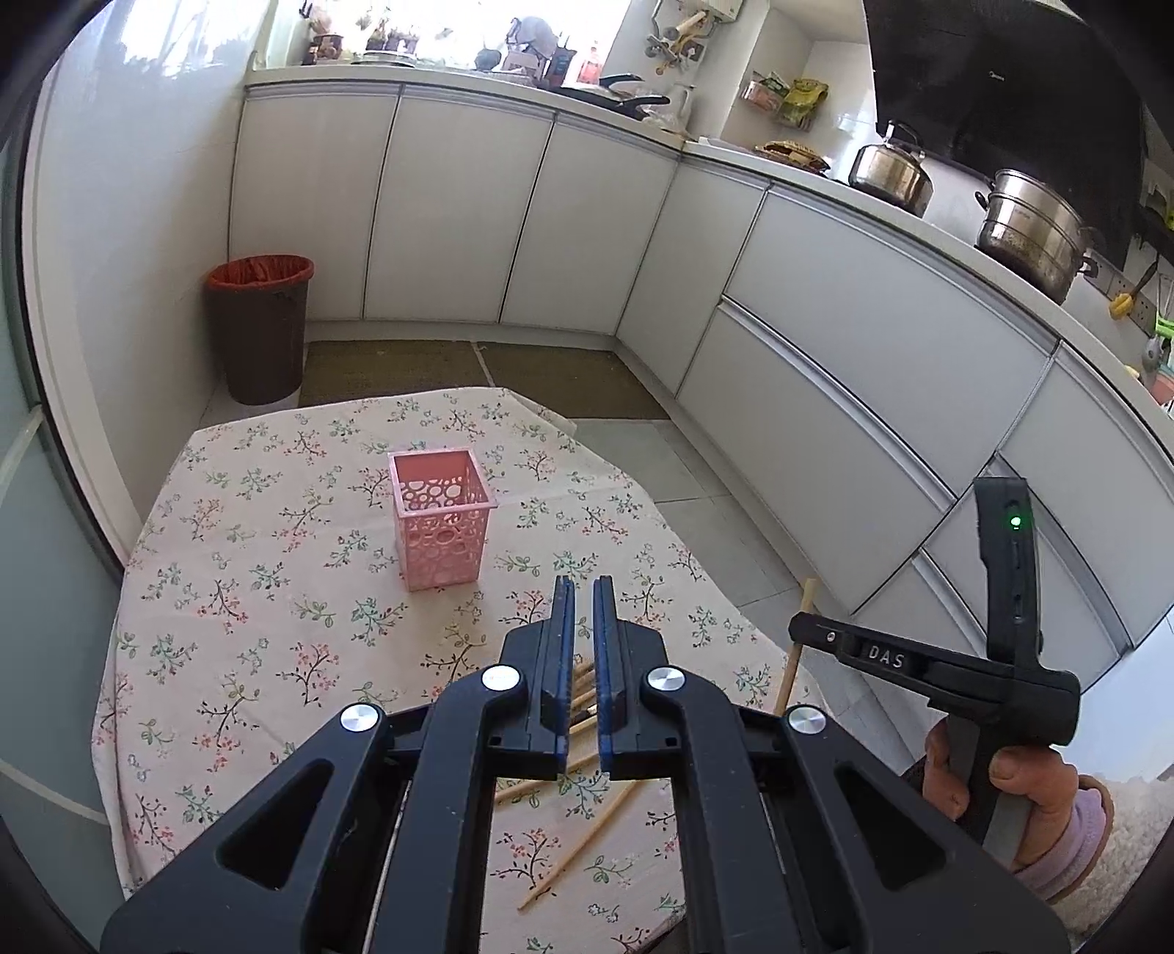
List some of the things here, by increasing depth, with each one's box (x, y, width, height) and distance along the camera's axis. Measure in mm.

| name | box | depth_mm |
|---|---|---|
| pink plastic basket | [389, 448, 108, 143] | 395 |
| brown trash can | [205, 255, 109, 151] | 683 |
| stainless steel pot | [848, 139, 85, 78] | 724 |
| brown floor mat | [299, 340, 189, 67] | 1005 |
| brown floor mat | [480, 343, 188, 77] | 1291 |

